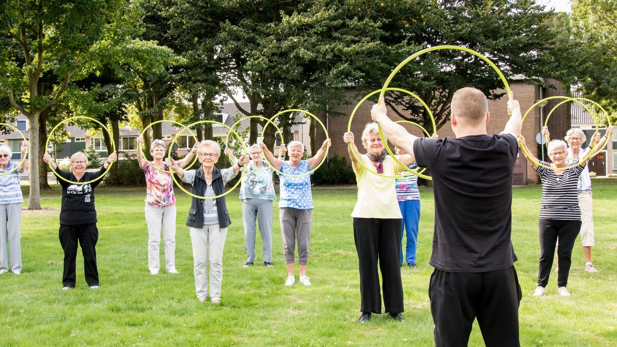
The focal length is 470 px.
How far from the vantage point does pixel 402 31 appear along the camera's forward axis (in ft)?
85.7

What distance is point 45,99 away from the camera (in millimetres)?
16094

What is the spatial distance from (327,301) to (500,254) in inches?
148

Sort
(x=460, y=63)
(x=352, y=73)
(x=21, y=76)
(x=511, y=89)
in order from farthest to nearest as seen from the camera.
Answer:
(x=511, y=89) → (x=460, y=63) → (x=352, y=73) → (x=21, y=76)

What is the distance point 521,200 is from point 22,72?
2098 cm

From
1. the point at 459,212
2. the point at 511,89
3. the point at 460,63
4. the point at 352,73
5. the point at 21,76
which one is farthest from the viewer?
the point at 511,89

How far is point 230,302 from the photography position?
6.57m

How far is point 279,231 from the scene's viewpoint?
13391 millimetres

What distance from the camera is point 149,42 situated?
1912cm

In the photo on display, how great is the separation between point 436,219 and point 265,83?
2195cm

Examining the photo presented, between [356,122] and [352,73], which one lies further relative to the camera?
[356,122]

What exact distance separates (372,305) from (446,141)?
303 centimetres

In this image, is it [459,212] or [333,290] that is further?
[333,290]

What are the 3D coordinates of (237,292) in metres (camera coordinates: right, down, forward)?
(-1.06, 1.78, 7.05)

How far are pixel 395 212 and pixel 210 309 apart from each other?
9.13 feet

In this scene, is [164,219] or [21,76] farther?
[21,76]

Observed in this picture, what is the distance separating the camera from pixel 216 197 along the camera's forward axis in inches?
260

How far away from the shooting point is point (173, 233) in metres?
8.48

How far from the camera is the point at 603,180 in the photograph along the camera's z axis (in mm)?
39438

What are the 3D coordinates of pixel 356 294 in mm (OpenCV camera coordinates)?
(704, 1781, 6918)

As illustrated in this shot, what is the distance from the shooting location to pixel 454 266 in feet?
10.4

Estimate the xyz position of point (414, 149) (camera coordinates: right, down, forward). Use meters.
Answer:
(0.76, -0.18, 3.39)

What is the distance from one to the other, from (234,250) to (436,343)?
25.0 feet
